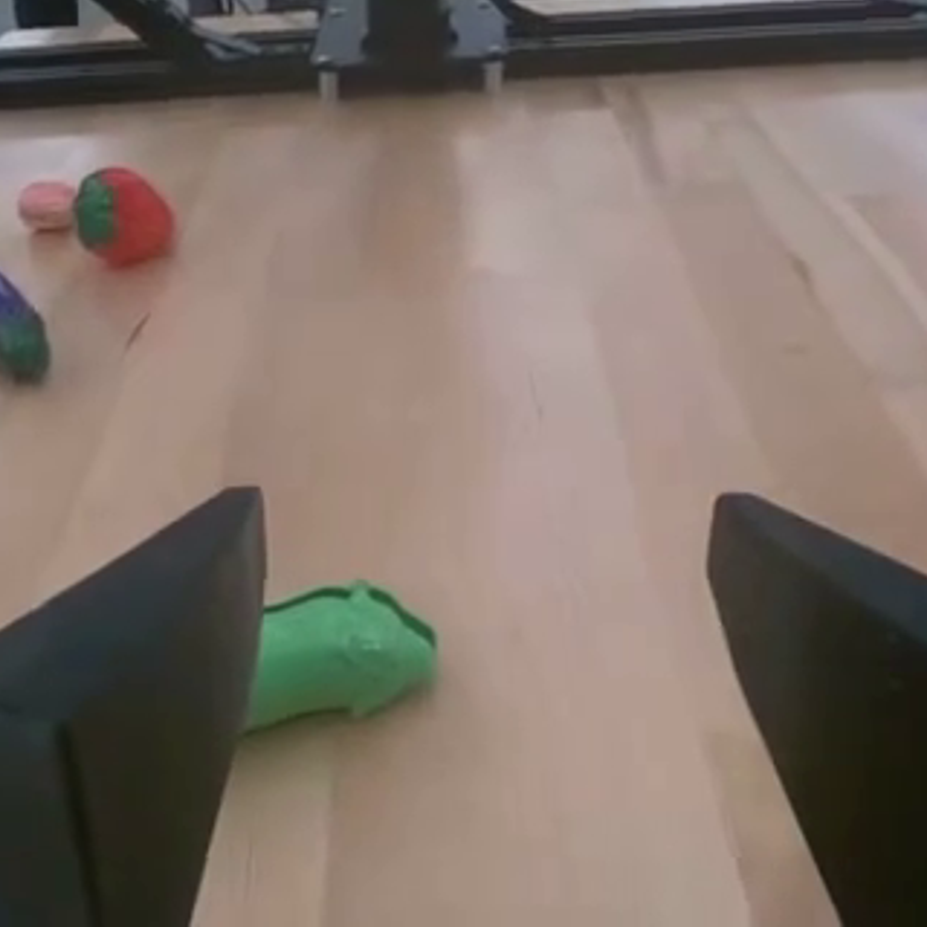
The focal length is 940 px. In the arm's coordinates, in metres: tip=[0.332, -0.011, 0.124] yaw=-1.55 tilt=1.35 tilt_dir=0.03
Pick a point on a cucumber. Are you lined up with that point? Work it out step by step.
Cucumber: pixel (331, 653)
Where the gripper would land, going straight down: below the picture
Error right in the picture ≈ -0.034 m
Error up in the picture ≈ 0.082 m
Picture right, in the arm's axes = (cos(yaw), sin(yaw)) = (cos(-1.55), sin(-1.55)) = (0.021, -1.000)
Picture up, in the arm's axes = (-sin(yaw), cos(yaw)) = (1.000, 0.021)
Move = error right × picture right + error up × picture up = -0.034 × (0.021, -1.000) + 0.082 × (1.000, 0.021) = (0.081, 0.036) m
Goal = tip + move = (0.332, -0.011) + (0.081, 0.036) = (0.413, 0.025) m
Distance to move = √(0.081² + 0.036²) = 0.089 m
Lined up (within 0.02 m)? 0.089 ≥ 0.02, so no
